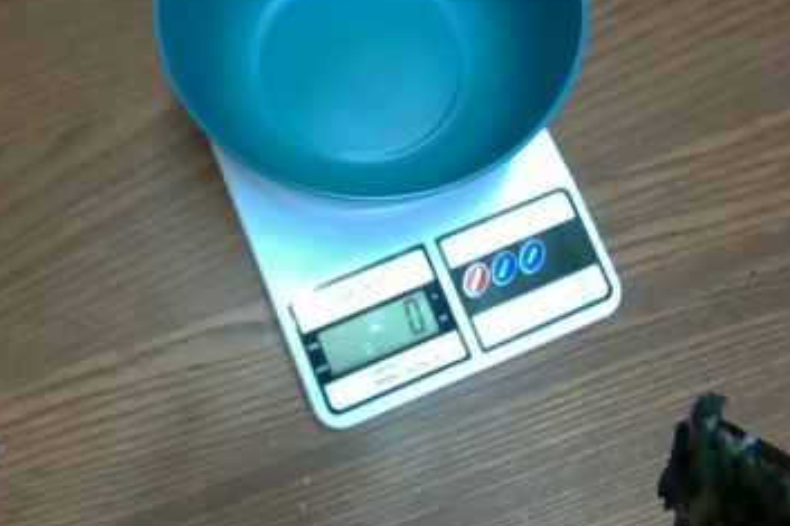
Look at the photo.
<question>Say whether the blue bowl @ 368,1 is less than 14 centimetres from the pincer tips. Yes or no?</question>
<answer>No</answer>
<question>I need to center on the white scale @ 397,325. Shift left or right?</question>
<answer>right</answer>
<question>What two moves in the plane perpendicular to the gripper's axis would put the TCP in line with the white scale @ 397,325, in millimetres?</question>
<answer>right 29, down 126</answer>
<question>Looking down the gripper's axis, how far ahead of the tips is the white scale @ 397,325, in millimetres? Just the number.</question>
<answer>197</answer>
